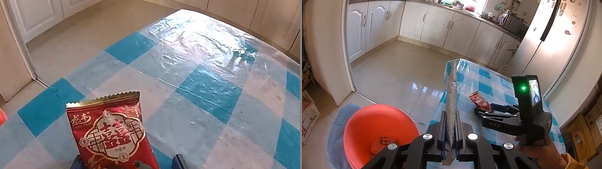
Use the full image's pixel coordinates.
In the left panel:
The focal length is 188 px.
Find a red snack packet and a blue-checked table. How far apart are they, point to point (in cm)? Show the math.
Red snack packet: at (116, 150), depth ≈ 10.7 cm
Blue-checked table: at (221, 92), depth ≈ 16.7 cm
Offset across the image ≈ 10.5 cm
Depth offset = 16.7 - 10.7 = 6.0 cm
Distance = sqrt(offset across the image^2 + depth offset^2) = sqrt(10.5^2 + 6.0^2) = 12.1 cm
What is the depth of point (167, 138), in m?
0.138
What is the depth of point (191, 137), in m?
0.138
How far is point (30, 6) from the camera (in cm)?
94.4
